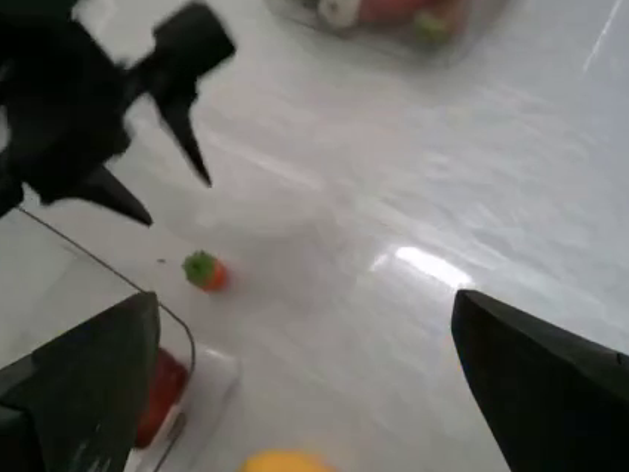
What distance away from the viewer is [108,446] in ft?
0.256

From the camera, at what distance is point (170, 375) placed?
366 millimetres

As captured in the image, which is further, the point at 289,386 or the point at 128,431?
the point at 289,386

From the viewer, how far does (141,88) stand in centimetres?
27.9

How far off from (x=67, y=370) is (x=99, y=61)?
0.720 ft

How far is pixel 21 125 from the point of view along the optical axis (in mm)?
237

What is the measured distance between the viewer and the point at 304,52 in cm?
50.9

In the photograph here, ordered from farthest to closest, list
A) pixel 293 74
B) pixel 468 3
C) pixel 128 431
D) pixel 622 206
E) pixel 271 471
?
pixel 293 74, pixel 468 3, pixel 622 206, pixel 271 471, pixel 128 431

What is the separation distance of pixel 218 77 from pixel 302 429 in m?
0.377

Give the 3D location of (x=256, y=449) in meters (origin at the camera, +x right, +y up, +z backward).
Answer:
(-0.047, -0.170, -0.379)

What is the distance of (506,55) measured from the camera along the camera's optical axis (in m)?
0.450

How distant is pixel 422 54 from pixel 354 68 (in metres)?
0.065

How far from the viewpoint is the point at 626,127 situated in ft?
1.319

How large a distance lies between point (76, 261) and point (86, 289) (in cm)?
3.8

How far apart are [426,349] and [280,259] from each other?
0.144m

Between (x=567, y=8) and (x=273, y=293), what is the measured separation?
36.7 centimetres

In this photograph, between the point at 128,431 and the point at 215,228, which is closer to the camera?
the point at 128,431

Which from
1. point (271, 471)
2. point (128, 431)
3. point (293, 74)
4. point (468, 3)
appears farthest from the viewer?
point (293, 74)

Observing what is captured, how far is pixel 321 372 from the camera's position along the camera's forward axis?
390 millimetres

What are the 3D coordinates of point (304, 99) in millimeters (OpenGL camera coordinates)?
(-12, 139, -488)

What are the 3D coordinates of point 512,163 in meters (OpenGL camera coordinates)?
(0.161, 0.060, -0.414)

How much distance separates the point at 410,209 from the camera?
421mm
